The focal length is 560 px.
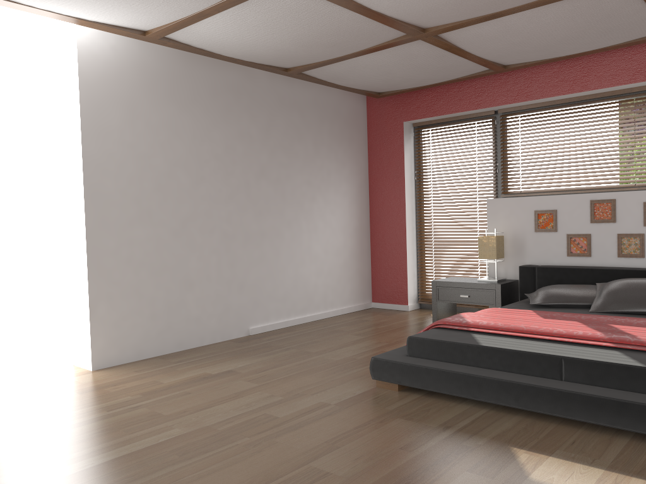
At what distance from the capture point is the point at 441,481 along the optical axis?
2182 mm

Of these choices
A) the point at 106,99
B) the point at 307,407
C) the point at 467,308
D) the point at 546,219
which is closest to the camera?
the point at 307,407

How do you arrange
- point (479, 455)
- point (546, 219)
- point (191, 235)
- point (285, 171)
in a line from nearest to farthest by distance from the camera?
point (479, 455) < point (191, 235) < point (546, 219) < point (285, 171)

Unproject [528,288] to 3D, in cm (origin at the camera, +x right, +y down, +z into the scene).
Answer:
(185, 42, 505)

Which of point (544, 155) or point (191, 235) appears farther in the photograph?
point (544, 155)

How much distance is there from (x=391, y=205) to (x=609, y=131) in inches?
90.8

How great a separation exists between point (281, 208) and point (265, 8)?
7.53 ft

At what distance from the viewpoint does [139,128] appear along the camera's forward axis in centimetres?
431

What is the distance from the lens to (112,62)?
4.15 meters

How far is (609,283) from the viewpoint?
4159mm

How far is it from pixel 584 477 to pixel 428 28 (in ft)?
10.1

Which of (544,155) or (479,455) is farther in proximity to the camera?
(544,155)

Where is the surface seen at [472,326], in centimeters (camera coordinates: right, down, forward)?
(94, 53, 351)

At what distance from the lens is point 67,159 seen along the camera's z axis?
4.14 m

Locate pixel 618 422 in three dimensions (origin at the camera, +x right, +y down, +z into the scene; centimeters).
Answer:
(133, 81, 252)

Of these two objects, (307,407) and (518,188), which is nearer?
(307,407)

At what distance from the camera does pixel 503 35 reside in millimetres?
4073

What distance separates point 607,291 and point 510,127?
7.13 ft

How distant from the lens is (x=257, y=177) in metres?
5.23

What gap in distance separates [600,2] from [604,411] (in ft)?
8.37

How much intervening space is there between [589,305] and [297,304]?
268 centimetres

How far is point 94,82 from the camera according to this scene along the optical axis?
13.3 feet

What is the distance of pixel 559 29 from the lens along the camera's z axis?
3929 mm
